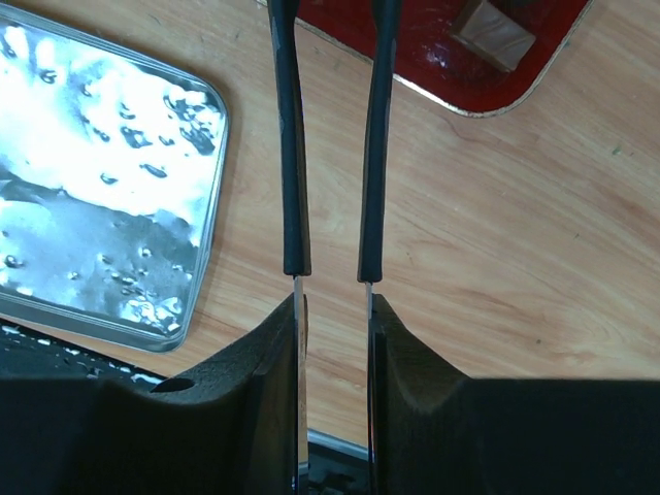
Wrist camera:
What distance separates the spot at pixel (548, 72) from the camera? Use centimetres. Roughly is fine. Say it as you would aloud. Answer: twenty-two centimetres
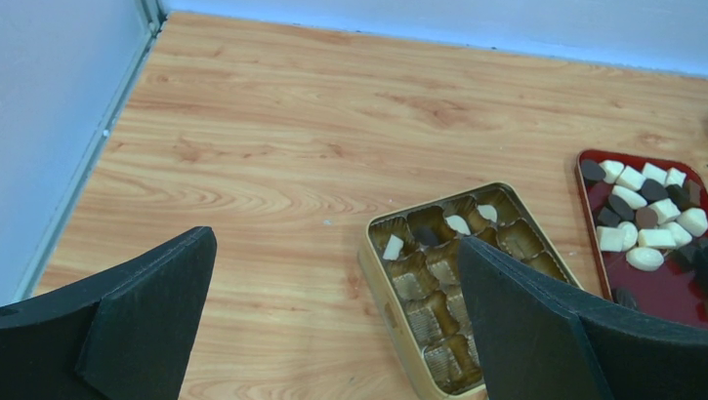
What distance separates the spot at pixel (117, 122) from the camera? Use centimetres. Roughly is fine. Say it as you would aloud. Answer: fifty-three centimetres
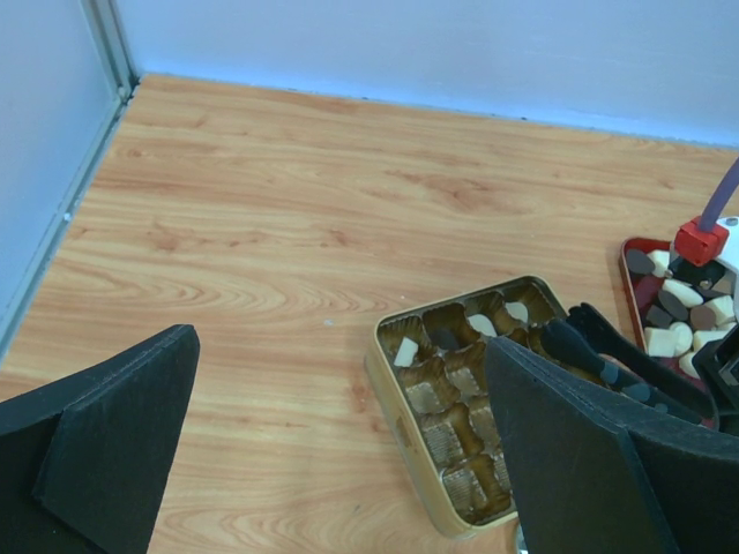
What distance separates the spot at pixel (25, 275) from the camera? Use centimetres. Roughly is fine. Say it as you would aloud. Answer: fifty centimetres
